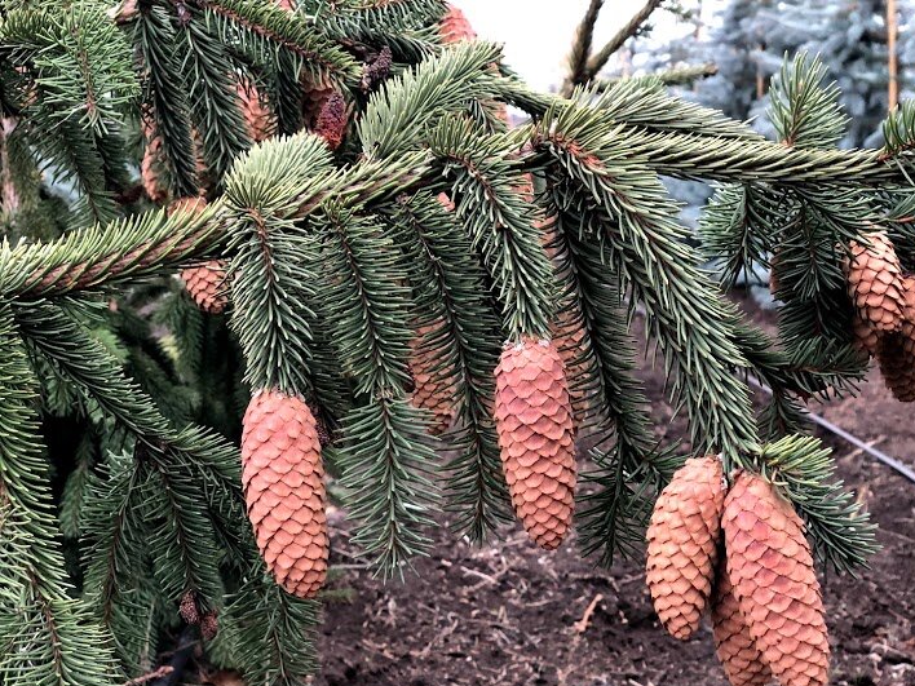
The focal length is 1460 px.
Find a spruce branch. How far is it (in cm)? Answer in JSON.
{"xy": [657, 275], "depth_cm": 71.6}
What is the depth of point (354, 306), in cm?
75.0
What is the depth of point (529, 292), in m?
0.719
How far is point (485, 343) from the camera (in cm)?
78.0
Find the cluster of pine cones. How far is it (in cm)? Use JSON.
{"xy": [739, 578], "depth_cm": 64.9}
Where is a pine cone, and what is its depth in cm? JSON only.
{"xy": [776, 585], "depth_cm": 64.4}
